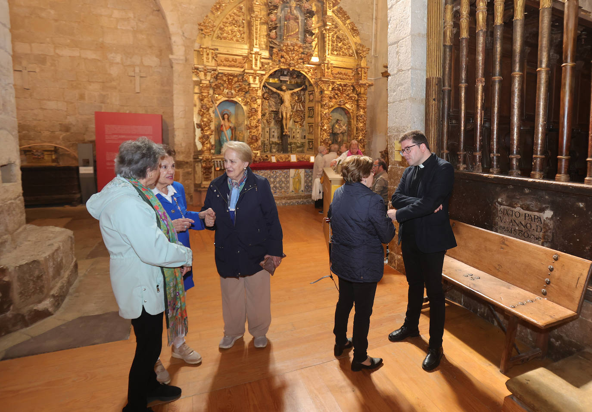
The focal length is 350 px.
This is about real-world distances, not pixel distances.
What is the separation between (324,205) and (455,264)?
11.8ft

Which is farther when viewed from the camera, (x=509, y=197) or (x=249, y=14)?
(x=249, y=14)

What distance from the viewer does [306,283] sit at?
4.38 meters

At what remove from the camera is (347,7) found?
11.3 m

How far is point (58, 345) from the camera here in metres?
3.00

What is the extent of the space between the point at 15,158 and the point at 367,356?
411 cm

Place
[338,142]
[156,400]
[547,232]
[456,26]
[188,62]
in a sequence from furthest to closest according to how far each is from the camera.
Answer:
[338,142] → [188,62] → [456,26] → [547,232] → [156,400]

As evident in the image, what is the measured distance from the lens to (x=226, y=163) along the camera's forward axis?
267 centimetres

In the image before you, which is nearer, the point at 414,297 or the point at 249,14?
the point at 414,297

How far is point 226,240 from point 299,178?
7.75 meters

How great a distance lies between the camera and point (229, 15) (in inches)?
382

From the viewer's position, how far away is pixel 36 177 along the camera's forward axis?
28.1ft

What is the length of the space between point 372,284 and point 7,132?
3.98 m

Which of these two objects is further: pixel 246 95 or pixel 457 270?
pixel 246 95

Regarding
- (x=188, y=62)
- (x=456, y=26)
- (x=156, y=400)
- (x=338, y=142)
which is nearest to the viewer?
(x=156, y=400)

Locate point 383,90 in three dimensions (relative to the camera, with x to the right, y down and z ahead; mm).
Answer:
(2838, -3770, 11492)

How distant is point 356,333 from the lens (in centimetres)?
257

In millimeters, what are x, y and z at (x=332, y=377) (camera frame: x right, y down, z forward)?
(265, 1253, 2574)

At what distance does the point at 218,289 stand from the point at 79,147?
23.1 feet

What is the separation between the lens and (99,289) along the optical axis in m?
4.17

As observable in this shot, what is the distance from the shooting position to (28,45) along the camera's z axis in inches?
342

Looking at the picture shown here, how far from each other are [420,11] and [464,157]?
185cm

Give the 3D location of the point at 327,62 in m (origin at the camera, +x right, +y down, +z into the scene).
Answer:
(0.97, -4.39, 10.82)
